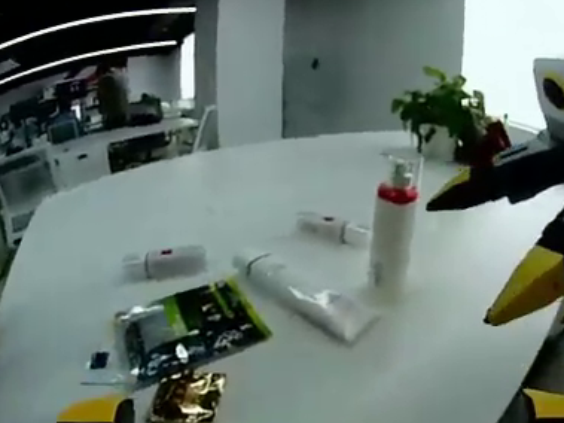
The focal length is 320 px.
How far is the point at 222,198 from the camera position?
691mm

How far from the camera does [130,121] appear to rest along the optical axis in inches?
116.33

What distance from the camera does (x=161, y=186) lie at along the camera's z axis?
81.7cm

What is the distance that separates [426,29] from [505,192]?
2815 millimetres

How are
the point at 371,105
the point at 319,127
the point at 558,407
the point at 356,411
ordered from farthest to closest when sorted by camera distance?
the point at 319,127
the point at 371,105
the point at 356,411
the point at 558,407

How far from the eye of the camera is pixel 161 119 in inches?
117.72

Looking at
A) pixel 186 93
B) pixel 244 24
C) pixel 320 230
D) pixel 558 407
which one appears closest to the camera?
pixel 558 407

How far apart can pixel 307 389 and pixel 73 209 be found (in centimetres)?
78.6

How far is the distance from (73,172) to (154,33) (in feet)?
14.22

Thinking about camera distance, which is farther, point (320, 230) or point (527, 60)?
point (527, 60)

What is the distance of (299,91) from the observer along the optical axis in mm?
3634

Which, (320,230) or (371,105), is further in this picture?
(371,105)

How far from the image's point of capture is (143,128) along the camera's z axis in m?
2.59

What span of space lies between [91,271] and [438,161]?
1.08 m

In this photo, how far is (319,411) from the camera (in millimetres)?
216

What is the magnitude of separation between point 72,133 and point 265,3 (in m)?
2.72

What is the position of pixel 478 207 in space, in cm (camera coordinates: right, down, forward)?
(43.6, -2.1, 61.1)

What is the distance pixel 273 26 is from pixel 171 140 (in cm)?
161.8

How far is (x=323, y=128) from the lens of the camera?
3485 mm

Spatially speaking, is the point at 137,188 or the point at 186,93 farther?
the point at 186,93

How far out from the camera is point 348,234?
47.1 cm

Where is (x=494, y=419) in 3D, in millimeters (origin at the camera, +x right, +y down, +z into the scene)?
(174, 169, 175)

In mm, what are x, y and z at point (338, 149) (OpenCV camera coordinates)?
(206, -234, 1156)
